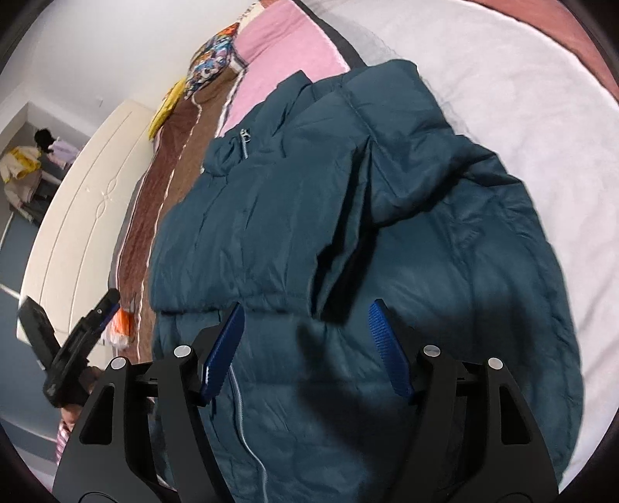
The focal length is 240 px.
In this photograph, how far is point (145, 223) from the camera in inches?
28.88

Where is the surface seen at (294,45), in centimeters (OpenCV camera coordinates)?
(-3.4, -60.0, 51.0)

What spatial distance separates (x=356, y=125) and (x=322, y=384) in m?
0.210

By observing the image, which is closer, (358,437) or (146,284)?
(358,437)

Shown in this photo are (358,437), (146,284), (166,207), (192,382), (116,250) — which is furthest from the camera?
(116,250)

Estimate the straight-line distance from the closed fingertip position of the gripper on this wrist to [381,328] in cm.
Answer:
4.6

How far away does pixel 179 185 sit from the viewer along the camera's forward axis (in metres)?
0.595

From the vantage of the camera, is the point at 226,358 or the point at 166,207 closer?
the point at 226,358

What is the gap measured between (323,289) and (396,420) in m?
0.097

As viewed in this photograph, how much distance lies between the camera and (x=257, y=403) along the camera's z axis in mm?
166

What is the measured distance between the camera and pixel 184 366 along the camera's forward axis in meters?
0.065

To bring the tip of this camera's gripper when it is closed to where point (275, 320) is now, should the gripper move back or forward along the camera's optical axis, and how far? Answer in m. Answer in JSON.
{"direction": "forward", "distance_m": 0.047}

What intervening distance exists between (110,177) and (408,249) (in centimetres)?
147.3

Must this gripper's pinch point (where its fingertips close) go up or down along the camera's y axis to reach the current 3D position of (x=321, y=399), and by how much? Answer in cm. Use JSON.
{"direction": "down", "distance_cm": 6.9}

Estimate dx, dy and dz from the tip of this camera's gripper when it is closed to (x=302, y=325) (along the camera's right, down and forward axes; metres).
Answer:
(-0.004, 0.020, 0.033)

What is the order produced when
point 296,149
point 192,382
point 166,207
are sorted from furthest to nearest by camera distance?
point 166,207 > point 296,149 > point 192,382

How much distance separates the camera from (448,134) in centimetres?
13.0

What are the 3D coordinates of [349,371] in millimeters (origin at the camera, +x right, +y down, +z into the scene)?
(28, 80, 135)

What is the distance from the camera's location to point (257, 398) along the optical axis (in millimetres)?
167

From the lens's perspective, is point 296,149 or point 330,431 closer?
point 330,431

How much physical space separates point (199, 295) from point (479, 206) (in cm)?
25.7

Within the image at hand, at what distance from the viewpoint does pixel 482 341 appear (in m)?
0.097

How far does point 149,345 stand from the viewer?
412mm

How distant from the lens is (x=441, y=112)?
0.142 m

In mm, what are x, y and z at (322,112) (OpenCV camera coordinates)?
(17, -142, 219)

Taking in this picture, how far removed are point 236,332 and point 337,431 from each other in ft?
0.345

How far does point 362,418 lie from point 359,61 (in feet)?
1.432
